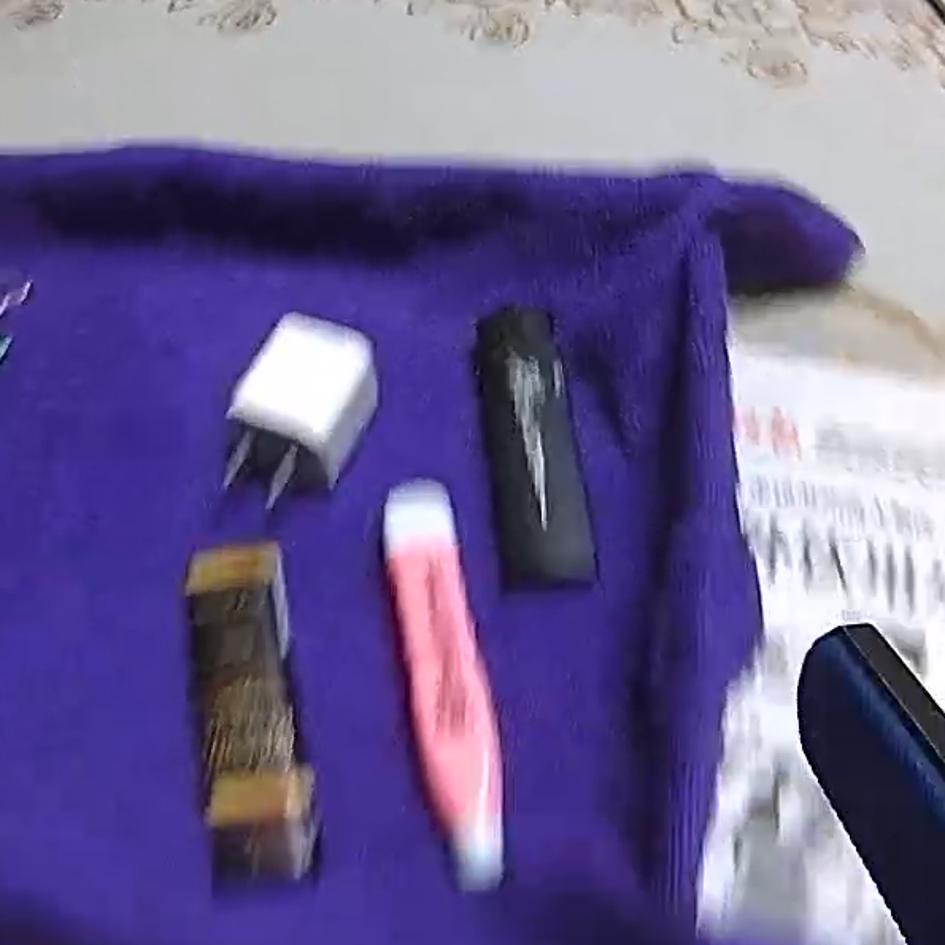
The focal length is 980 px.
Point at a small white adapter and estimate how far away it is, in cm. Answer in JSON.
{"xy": [308, 397], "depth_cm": 23.0}
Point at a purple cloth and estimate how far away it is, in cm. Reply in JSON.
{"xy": [78, 534], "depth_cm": 24.0}
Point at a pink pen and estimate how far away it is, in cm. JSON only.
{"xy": [443, 677], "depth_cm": 19.6}
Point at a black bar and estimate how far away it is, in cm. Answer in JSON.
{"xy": [537, 447], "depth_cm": 23.1}
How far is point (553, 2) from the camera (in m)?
0.391
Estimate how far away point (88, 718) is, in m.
0.207
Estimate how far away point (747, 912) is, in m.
0.168
